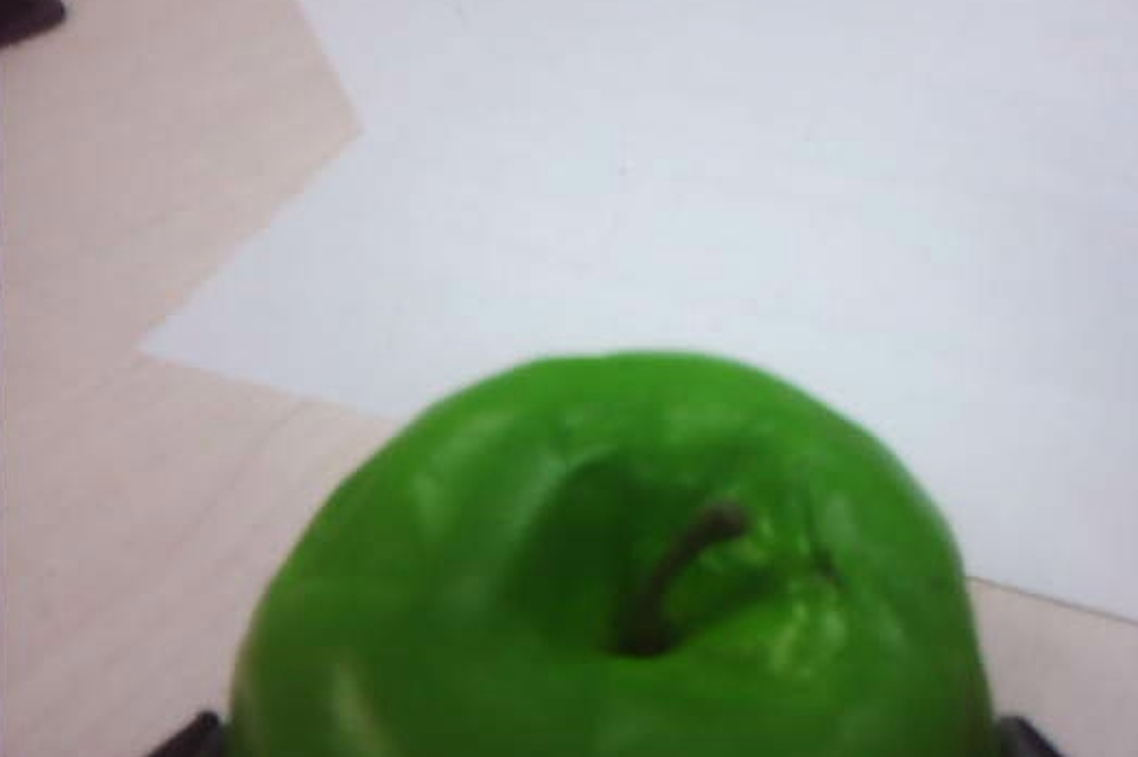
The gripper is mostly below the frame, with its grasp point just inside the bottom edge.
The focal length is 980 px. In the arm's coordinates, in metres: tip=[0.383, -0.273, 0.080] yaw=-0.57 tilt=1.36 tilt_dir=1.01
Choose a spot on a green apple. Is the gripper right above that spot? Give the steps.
Green apple: at (614, 627)
Going straight down, the gripper lands at: (609, 730)
Offset right in the image ≈ 0.000 m
Offset up in the image ≈ 0.007 m
Image right, in the arm's axes = (cos(yaw), sin(yaw)) = (cos(-0.57), sin(-0.57)) = (0.842, -0.540)
Image up, in the arm's axes = (-sin(yaw), cos(yaw)) = (0.540, 0.842)
Move = offset right × image right + offset up × image up = 0.000 × (0.842, -0.540) + 0.007 × (0.540, 0.842) = (0.004, 0.006) m
Goal = tip + move = (0.383, -0.273) + (0.004, 0.006) = (0.387, -0.267) m
Distance to move = √(0.004² + 0.006²) = 0.007 m
Lined up (within 0.02 m)? 0.007 < 0.02, so yes
